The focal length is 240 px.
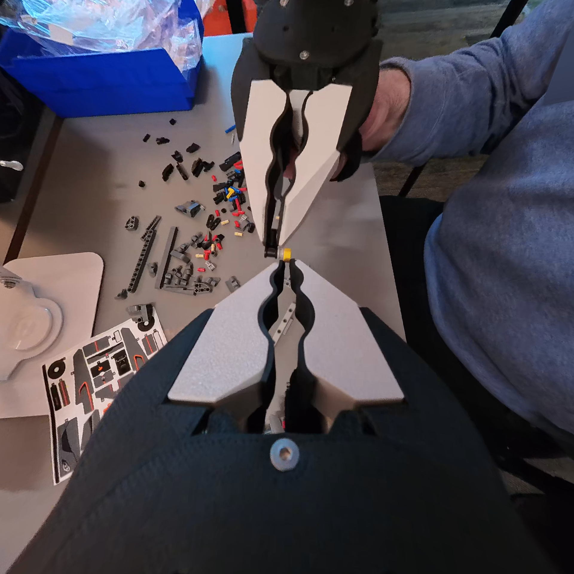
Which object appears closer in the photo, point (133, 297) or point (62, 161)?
point (133, 297)

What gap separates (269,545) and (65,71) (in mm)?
634

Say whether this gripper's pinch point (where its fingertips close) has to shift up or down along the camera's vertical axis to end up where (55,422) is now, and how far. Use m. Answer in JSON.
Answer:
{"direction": "down", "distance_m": 0.182}

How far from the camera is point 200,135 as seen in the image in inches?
17.43

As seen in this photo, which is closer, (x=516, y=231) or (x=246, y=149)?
(x=246, y=149)

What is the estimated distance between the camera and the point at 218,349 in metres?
0.08

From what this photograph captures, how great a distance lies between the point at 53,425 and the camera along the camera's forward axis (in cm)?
29.5

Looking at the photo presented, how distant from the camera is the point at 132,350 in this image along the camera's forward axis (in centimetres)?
32.6

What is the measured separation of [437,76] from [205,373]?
35.9cm

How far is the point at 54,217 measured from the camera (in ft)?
1.32

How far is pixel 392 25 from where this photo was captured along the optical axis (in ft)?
5.49

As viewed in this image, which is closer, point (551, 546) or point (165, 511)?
point (165, 511)

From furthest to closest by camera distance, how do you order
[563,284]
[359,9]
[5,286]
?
[5,286]
[563,284]
[359,9]

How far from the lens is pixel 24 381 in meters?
0.32

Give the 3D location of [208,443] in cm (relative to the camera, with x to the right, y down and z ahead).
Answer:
(-1.6, 3.3, 5.1)

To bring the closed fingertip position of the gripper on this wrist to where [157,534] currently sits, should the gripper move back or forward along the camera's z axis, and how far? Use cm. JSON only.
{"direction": "back", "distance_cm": 11.2}

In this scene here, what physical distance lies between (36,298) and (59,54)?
0.41 meters

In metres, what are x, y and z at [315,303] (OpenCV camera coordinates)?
(0.011, 0.007, 0.097)

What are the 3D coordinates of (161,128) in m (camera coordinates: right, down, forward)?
(-0.236, -0.300, 0.454)

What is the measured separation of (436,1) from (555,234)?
263.5 cm

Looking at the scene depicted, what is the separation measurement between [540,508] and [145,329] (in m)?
0.49

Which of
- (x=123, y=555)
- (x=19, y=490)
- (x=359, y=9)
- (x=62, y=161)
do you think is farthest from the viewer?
(x=62, y=161)

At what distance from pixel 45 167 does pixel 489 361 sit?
0.78 m

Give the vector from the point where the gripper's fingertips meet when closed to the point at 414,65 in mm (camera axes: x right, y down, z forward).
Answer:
(129, -209, 93)

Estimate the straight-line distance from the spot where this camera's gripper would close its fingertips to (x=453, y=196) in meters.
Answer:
0.35

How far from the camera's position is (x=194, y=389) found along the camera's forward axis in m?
0.07

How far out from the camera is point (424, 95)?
25.5 centimetres
